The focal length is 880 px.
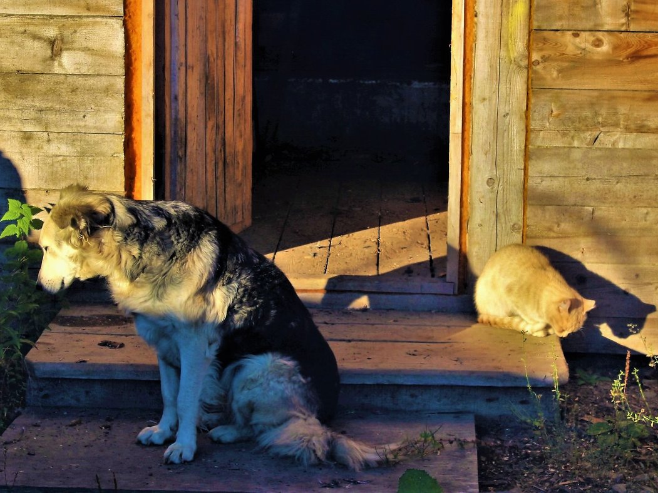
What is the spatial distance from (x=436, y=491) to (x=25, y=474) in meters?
1.77

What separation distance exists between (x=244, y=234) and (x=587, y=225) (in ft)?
8.88

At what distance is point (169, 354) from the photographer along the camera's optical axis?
4064 mm

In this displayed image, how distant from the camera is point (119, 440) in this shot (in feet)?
13.9

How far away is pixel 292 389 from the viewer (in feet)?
13.1

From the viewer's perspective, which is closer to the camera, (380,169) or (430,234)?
(430,234)

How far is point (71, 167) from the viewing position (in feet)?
17.9

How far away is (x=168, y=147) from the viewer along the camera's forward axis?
5.55 metres

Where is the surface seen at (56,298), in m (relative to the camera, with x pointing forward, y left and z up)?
(5.42, 1.67, -0.32)

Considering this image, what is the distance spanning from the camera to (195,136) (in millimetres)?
5922

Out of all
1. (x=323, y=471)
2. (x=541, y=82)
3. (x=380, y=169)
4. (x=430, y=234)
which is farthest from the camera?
(x=380, y=169)

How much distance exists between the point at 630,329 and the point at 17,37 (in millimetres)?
4138

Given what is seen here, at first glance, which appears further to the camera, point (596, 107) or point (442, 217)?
point (442, 217)

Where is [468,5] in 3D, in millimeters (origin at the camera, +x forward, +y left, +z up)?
(5249, -829, 1430)

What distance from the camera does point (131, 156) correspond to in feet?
18.0

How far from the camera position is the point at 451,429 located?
4.40 m

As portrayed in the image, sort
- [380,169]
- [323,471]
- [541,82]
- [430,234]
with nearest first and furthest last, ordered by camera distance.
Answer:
1. [323,471]
2. [541,82]
3. [430,234]
4. [380,169]

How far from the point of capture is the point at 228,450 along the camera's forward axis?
4.11 m

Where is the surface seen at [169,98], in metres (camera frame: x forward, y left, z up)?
(5.55, 1.00, 0.93)

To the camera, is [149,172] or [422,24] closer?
[149,172]

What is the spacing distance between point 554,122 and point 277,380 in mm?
2430

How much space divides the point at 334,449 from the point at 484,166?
2200mm

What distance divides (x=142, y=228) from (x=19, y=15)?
2.22 meters
